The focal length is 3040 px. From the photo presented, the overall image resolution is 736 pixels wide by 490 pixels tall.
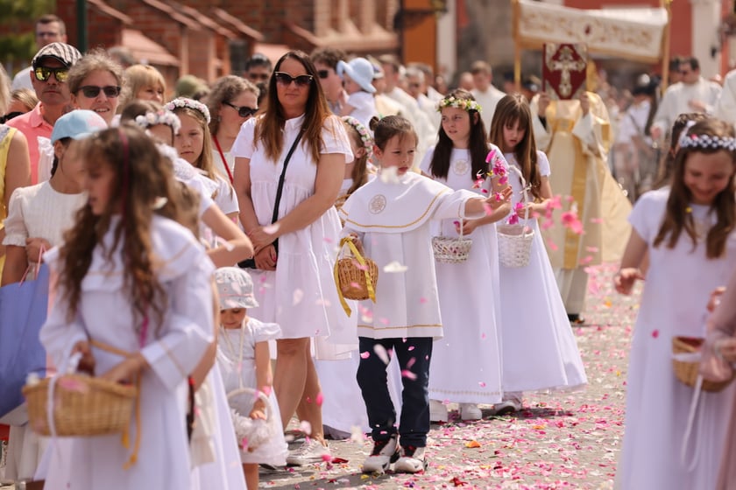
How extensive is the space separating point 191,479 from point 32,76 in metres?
6.48

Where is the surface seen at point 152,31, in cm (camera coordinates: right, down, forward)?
(-308, -307, 4347)

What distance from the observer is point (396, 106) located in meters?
31.1

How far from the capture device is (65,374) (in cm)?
945

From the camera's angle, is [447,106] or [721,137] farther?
[447,106]

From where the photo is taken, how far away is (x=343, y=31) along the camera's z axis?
66.7 meters

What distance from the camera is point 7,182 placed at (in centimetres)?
1366

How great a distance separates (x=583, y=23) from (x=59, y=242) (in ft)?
83.4

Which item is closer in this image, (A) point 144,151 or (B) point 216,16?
(A) point 144,151

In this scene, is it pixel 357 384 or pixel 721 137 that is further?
pixel 357 384

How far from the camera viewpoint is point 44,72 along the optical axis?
15.8 meters

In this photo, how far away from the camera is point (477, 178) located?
57.6 ft

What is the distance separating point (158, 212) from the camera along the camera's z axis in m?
9.91

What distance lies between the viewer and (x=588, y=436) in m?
16.6

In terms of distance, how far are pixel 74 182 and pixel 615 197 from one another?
1814 centimetres

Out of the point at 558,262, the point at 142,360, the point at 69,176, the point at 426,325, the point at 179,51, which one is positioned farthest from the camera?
the point at 179,51

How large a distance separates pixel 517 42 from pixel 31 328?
24.7 meters

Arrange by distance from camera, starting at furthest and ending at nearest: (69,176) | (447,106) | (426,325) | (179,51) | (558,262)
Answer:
1. (179,51)
2. (558,262)
3. (447,106)
4. (426,325)
5. (69,176)

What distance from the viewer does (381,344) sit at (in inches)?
588

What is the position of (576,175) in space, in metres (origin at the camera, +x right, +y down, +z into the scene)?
(1.93, -0.64, 28.08)

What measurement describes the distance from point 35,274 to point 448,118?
18.6ft

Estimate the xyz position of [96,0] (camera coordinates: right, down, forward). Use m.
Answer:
(-3.47, -3.14, 38.91)

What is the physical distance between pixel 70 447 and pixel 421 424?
16.3 feet
